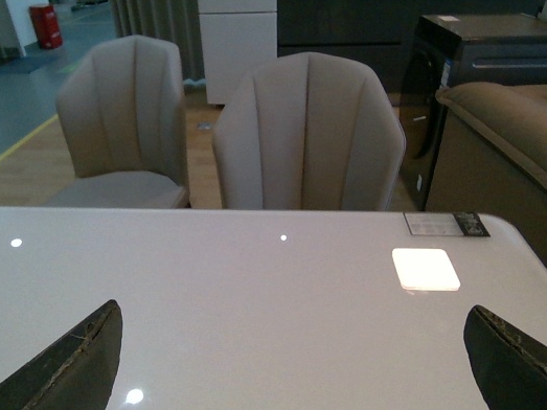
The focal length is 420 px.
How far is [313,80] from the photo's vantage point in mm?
1028

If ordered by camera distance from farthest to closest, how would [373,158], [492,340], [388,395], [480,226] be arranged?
[373,158] → [480,226] → [388,395] → [492,340]

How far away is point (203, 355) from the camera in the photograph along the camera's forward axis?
1.701 feet

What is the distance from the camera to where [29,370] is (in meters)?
0.071

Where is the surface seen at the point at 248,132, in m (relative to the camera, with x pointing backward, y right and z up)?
(-1.021, -0.062, 0.176)

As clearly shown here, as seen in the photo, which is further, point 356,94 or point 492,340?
point 356,94

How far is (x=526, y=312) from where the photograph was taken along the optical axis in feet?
1.957

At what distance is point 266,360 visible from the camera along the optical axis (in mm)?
515

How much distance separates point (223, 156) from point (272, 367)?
23.73 inches

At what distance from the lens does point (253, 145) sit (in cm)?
103.3

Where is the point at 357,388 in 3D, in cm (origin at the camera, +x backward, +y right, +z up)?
(-48.2, 9.8, -21.6)

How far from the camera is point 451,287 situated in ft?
2.101

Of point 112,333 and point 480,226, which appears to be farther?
point 480,226

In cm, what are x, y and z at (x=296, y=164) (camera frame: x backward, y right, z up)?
(-107.0, 5.8, 10.2)

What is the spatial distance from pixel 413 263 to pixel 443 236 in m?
0.108

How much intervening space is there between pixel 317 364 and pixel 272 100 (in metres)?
0.687

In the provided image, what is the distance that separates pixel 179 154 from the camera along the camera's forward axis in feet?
4.504

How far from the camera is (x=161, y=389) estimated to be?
471mm

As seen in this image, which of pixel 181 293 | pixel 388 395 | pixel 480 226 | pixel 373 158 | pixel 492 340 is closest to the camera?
pixel 492 340

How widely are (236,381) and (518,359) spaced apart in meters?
0.451

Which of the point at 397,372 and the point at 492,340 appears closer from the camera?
the point at 492,340

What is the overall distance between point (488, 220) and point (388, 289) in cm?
31.4

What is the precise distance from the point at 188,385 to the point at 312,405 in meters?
0.146
